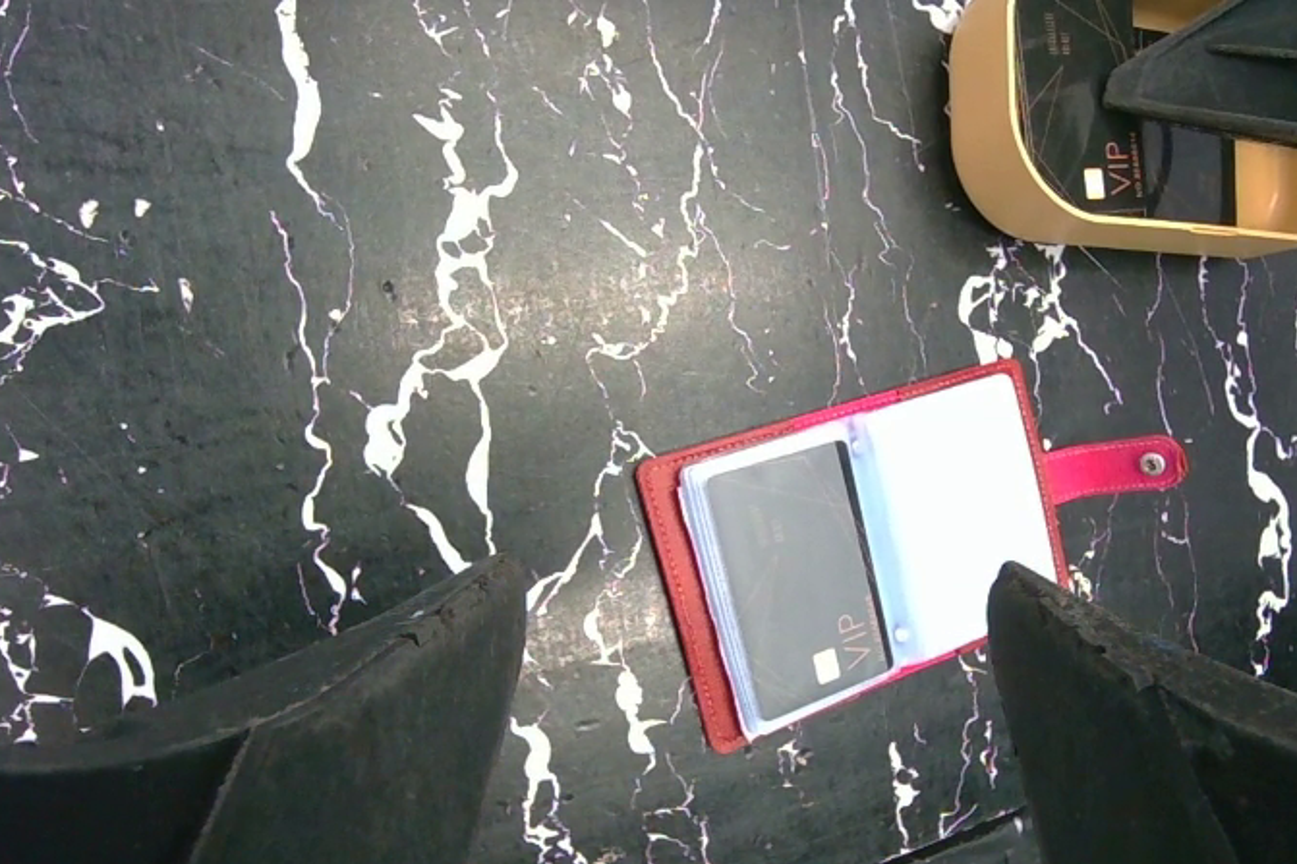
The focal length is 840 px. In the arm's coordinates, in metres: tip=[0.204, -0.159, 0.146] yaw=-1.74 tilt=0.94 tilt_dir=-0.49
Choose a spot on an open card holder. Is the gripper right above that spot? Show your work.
Open card holder: pixel (665, 551)
Going straight down, the gripper lands at: (598, 523)
Offset right in the image ~ 0.021 m
Offset up in the image ~ -0.009 m
Image right, in the arm's axes = (cos(yaw), sin(yaw)) = (cos(-1.74), sin(-1.74)) = (-0.168, -0.986)
Image up, in the arm's axes = (-sin(yaw), cos(yaw)) = (0.986, -0.168)
Move = offset right * image right + offset up * image up = 0.021 * (-0.168, -0.986) + (-0.009) * (0.986, -0.168) = (-0.012, -0.019) m
New position = tip + move = (0.204, -0.159) + (-0.012, -0.019) = (0.192, -0.178) m
Length of the move = sqrt((-0.012)**2 + (-0.019)**2) = 0.022 m
Lined up (within 0.02 m)? 0.022 >= 0.02, so no
